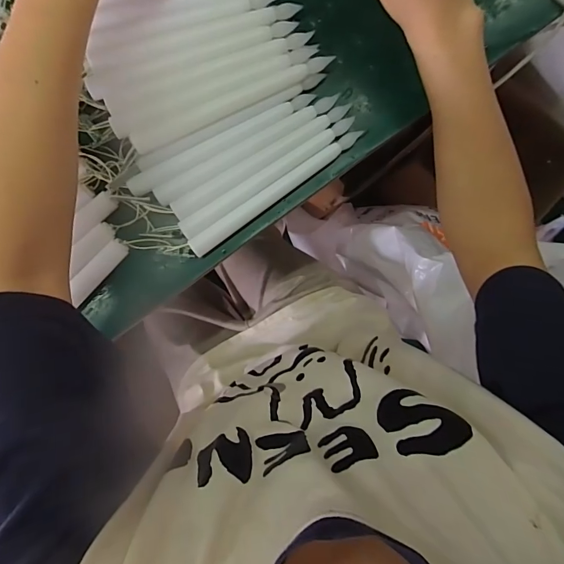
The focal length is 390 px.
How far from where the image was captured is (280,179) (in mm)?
334

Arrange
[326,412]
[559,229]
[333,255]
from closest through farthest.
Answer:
[326,412]
[333,255]
[559,229]

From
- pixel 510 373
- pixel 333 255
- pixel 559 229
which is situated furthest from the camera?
pixel 559 229

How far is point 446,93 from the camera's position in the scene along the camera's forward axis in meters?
0.29

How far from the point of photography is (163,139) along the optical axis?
32.0 centimetres

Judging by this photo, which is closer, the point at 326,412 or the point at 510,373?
the point at 510,373

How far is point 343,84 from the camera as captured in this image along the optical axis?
1.101 feet

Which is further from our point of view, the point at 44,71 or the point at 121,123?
the point at 121,123

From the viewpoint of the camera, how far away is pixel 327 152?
0.33 m

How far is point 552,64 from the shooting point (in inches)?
29.32

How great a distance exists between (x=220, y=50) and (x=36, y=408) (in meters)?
0.29

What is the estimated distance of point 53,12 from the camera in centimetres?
22.8

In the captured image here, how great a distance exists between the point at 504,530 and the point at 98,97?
1.252ft

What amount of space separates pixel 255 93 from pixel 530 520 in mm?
329

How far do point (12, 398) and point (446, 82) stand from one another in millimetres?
334

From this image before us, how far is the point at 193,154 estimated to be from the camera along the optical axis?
329mm

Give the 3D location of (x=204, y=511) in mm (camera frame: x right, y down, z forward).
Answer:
(-43, 128, 219)

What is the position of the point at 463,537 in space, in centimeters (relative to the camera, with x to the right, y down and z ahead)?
(8.3, 11.8, 18.1)

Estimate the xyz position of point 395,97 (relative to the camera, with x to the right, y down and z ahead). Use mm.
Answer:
(100, -163, 349)

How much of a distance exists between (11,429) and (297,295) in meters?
0.43

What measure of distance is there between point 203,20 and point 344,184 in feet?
1.46

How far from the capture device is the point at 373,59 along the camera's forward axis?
1.104 ft

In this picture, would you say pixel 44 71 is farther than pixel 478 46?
No
